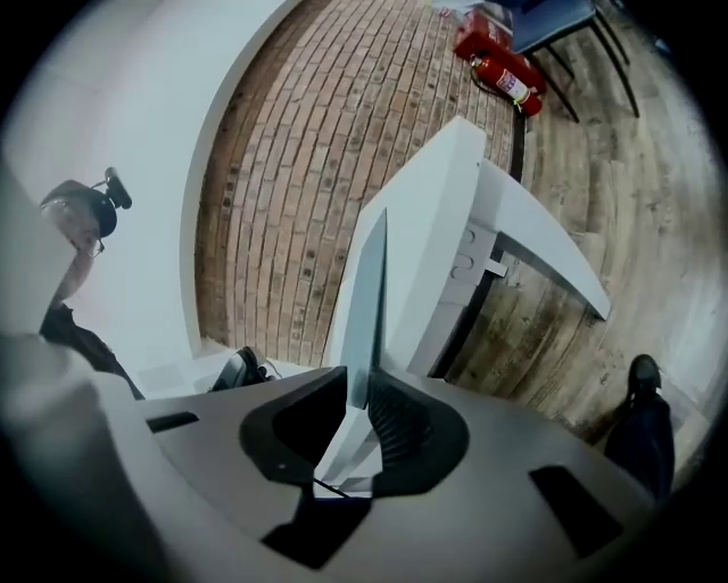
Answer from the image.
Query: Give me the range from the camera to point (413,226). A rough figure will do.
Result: around 0.12m
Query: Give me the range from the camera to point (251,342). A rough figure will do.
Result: around 0.76m
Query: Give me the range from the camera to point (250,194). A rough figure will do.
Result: around 0.56m
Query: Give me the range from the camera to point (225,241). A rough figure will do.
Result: around 0.61m
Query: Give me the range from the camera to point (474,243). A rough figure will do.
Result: around 0.11m
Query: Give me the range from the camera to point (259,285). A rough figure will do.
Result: around 0.68m
